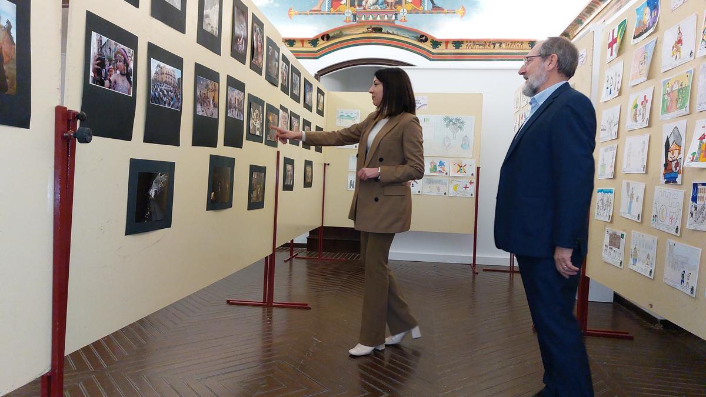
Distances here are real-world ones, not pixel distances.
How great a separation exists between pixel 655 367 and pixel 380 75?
8.58ft

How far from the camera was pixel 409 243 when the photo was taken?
756 centimetres

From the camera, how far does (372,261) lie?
9.80ft

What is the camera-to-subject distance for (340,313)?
4059 mm

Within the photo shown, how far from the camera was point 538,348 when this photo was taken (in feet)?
11.2

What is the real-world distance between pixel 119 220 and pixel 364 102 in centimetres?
525

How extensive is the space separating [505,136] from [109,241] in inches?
256

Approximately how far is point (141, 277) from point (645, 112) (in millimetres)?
2908

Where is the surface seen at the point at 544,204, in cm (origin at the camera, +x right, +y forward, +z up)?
(85, 211, -3)

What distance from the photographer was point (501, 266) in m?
7.11

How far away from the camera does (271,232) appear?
3.96m

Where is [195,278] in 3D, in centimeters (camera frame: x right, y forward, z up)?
(-85, 255, -43)

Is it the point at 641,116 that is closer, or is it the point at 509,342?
the point at 641,116

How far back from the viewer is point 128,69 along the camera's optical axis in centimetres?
183

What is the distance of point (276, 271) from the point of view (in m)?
5.86

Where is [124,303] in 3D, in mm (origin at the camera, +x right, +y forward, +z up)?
(-936, 1936, -431)

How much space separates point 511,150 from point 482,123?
5307 mm

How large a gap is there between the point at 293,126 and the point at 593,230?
8.96 ft

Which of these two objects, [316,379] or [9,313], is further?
[316,379]

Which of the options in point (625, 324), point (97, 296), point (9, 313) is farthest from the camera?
point (625, 324)

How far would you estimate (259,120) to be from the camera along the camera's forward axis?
341 centimetres

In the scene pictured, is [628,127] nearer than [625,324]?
Yes

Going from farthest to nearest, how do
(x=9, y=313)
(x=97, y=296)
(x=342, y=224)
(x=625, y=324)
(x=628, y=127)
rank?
(x=342, y=224) > (x=625, y=324) > (x=628, y=127) > (x=97, y=296) > (x=9, y=313)
